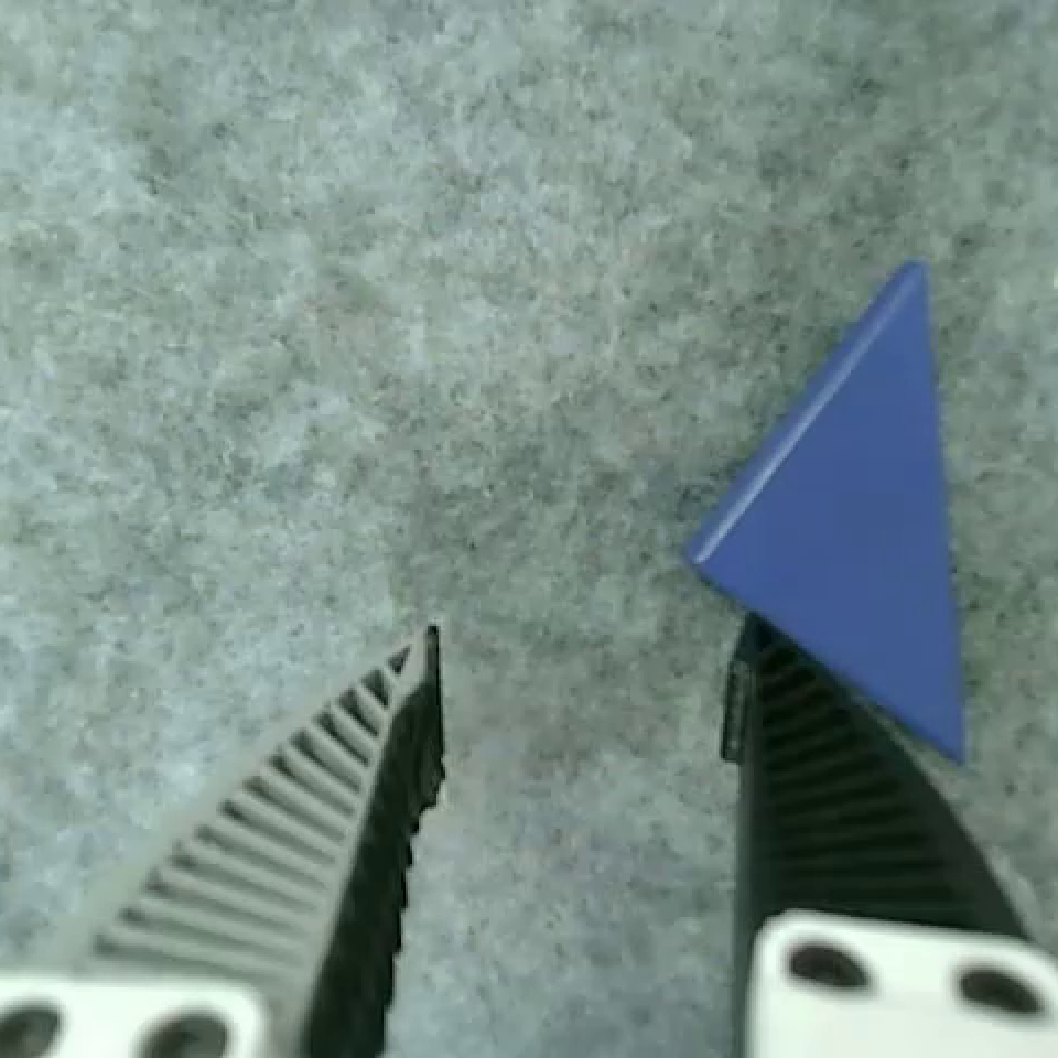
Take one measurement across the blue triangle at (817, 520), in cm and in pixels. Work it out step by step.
Real span ≈ 3.2 cm
Opposite edges: (699, 531), (943, 510)
Apparent span = √((943 - 699)² + (531 - 510)²) = 245 px
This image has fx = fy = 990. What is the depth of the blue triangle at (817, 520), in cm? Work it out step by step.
Depth = focal length · real span / apparent span = 990 · 3.2 / 245 = 12.9 cm
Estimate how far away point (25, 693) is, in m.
0.130
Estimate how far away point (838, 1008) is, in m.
0.069
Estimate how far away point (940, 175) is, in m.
0.136
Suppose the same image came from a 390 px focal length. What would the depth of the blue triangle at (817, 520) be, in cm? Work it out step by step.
Depth = focal length · real span / apparent span = 390 · 3.2 / 245 = 5.1 cm
